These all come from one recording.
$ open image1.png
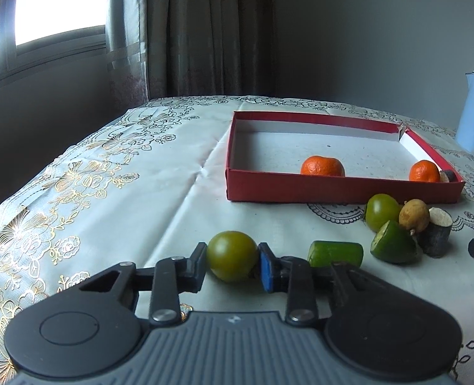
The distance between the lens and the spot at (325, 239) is 18.1cm.
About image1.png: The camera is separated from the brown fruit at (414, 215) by 14.5cm.
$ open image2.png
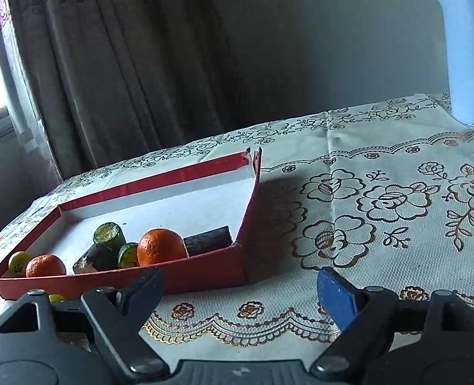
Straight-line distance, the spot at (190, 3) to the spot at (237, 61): 32.7cm.
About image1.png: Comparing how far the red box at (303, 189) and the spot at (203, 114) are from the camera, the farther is the spot at (203, 114).
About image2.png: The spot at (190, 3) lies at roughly 113.3cm from the camera.
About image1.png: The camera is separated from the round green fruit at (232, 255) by 13.0cm.
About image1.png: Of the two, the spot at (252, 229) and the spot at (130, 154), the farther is the spot at (130, 154).
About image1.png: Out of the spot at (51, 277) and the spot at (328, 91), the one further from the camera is the spot at (328, 91).
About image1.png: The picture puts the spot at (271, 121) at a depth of 35.3cm.
